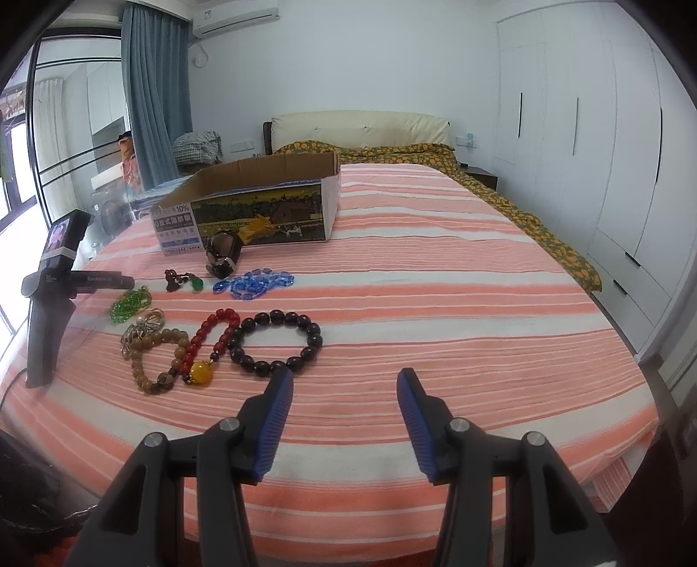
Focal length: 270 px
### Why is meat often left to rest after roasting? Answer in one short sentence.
Resting helps the meat keep more of its juices when it is cut.

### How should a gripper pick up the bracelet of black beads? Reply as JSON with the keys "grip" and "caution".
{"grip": "close gently on one or two beads and lift slowly", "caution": "do not pull hard, as the string could snap"}

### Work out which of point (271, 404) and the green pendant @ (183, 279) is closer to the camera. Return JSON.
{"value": "point (271, 404)"}

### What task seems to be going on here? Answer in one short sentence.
A gripper seems to be set up to pick up or sort beaded jewellery on a table.

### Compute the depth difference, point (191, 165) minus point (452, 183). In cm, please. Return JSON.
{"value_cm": 132.5}

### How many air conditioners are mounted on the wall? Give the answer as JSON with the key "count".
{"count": 1}

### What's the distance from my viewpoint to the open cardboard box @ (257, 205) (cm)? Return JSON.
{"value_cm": 31.4}

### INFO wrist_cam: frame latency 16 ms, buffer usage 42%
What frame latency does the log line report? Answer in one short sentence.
The log line reports a frame latency of 16 ms.

